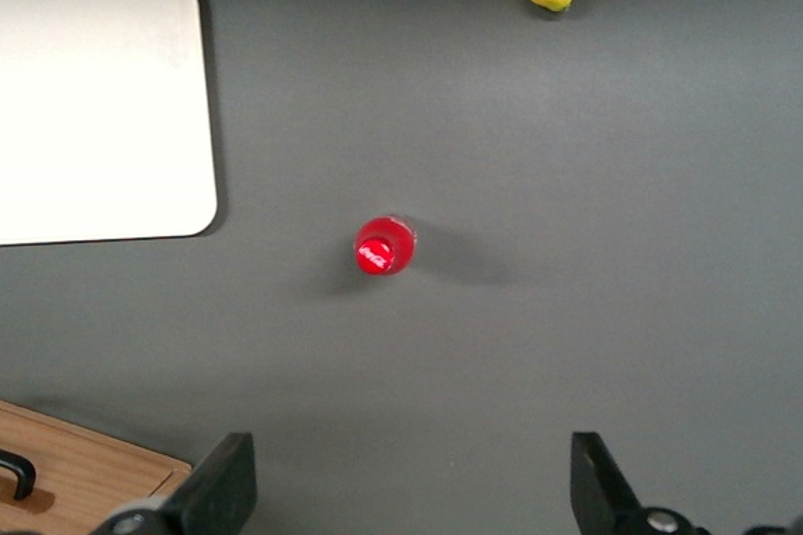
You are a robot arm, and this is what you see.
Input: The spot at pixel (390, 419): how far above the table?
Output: Its height is 0.0 cm.
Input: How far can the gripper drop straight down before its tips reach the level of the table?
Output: I'd estimate 42.8 cm.
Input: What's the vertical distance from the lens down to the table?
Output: The camera is at 57.6 cm.
